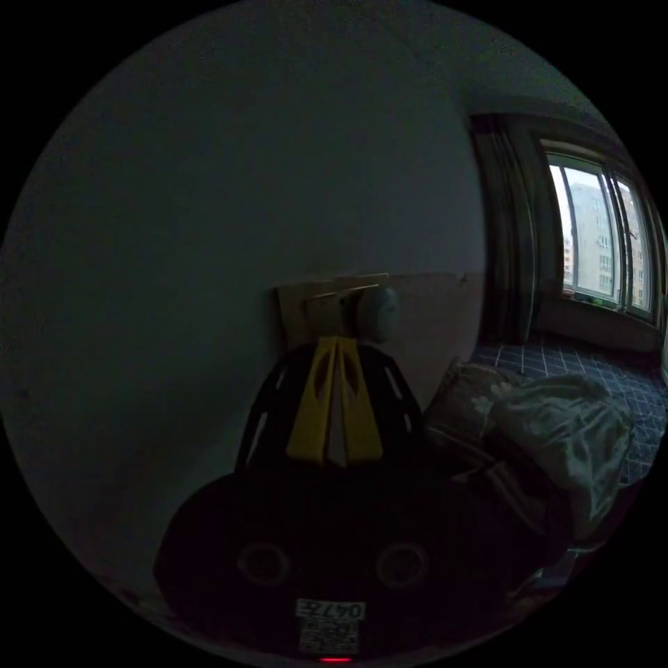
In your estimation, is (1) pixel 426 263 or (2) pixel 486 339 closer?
(1) pixel 426 263

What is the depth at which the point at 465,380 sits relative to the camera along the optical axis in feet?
2.331

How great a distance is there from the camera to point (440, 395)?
0.703m

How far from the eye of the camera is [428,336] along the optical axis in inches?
21.77

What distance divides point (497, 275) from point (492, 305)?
239mm

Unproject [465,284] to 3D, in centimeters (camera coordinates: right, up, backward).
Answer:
(58.7, 25.3, -75.9)

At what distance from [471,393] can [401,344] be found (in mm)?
447

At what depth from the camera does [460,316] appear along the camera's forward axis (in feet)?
2.600

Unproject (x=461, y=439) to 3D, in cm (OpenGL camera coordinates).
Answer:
(37.9, -29.8, -47.5)

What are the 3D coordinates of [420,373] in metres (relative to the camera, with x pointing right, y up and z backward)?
(0.262, -0.101, -0.570)

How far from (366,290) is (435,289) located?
0.356m

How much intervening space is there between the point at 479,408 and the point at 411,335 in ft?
1.301

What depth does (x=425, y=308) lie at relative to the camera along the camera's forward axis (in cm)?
50.1

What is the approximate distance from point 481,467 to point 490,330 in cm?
130.5

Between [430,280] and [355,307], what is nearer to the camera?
[355,307]

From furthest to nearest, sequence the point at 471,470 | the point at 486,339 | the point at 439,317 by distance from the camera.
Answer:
the point at 486,339 → the point at 439,317 → the point at 471,470

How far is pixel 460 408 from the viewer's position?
0.583m

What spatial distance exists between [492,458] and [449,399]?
0.300m

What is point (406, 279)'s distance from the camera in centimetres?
40.3

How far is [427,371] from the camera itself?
0.614 m

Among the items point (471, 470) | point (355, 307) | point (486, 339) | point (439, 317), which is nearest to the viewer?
point (355, 307)

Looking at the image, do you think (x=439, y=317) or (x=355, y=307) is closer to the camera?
(x=355, y=307)

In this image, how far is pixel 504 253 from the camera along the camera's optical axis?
107.7 centimetres
